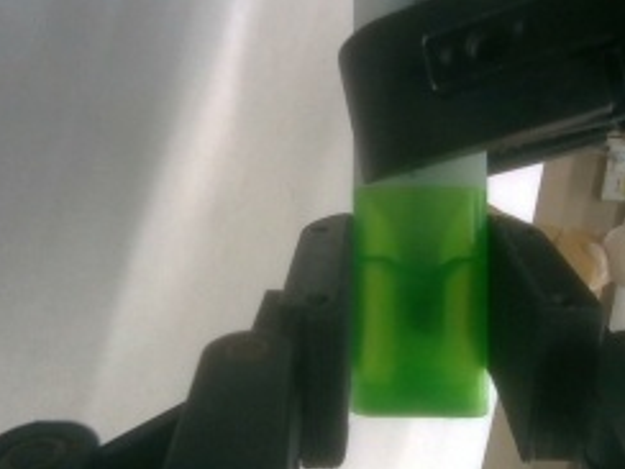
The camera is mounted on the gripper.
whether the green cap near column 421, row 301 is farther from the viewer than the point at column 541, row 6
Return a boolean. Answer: true
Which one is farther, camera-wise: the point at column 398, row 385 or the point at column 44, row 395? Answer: the point at column 44, row 395
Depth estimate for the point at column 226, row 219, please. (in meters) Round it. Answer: 0.15 meters
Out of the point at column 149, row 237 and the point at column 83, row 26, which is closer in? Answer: the point at column 83, row 26
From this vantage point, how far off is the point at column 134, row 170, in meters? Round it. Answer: 0.12 meters
